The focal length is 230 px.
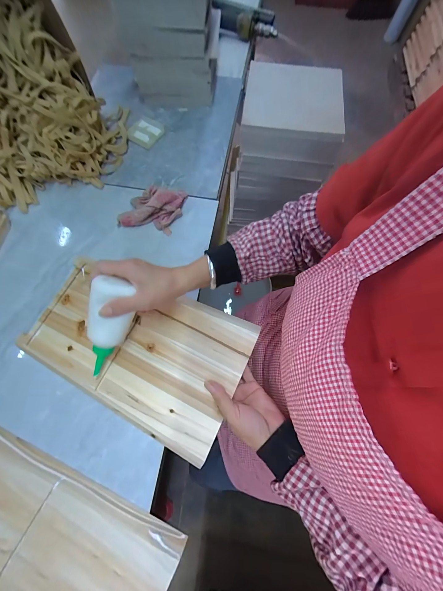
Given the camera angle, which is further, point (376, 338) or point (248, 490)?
point (248, 490)

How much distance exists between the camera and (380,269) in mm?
174

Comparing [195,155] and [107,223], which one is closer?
[107,223]

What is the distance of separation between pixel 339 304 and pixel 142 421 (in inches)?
13.16

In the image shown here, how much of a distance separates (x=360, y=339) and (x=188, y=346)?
0.265 metres

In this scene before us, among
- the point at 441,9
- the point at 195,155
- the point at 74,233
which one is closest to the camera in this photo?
the point at 74,233

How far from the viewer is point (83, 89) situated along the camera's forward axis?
0.519 metres

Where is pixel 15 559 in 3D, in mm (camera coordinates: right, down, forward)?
(-274, 351, 307)

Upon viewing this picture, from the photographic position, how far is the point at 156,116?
0.573 meters

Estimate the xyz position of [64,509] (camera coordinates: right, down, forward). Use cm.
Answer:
(-22.3, 30.3, 32.7)

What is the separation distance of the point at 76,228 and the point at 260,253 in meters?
0.380

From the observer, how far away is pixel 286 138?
0.429 m

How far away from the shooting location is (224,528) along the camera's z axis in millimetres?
908

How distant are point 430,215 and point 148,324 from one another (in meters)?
0.376

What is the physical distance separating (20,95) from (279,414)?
76.7 centimetres

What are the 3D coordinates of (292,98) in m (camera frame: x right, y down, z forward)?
(0.148, -0.408, 0.478)

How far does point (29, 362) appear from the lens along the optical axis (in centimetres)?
40.5

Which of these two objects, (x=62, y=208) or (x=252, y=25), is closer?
(x=62, y=208)

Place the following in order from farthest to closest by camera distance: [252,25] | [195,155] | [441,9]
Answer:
[441,9] → [252,25] → [195,155]

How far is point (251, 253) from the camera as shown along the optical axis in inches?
13.48

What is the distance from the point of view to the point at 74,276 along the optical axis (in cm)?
43.0

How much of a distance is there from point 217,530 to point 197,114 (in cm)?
140.9

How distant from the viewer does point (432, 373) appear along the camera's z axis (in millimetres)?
141
